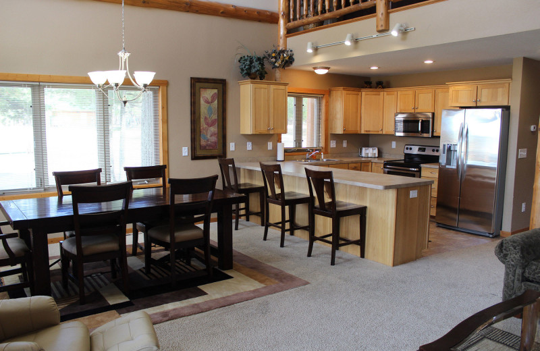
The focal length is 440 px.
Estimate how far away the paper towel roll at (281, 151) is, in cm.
694.5
